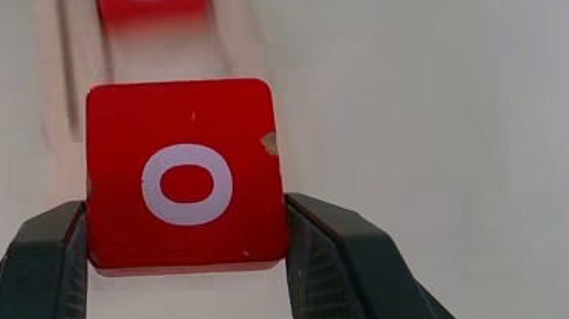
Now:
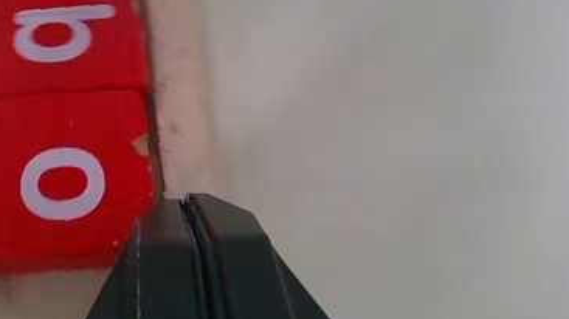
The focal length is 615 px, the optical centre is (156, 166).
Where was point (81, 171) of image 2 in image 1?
moved
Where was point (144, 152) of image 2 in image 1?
moved
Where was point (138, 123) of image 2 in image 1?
moved
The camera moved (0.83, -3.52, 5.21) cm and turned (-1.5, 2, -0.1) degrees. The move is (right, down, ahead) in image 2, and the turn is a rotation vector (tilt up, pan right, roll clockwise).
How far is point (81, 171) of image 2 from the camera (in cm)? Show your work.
Match in image 1: it moved, so can't triangulate
Estimated depth ≈ 10.8 cm
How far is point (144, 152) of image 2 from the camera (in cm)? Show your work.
Match in image 1: it moved, so can't triangulate
Estimated depth ≈ 11.0 cm
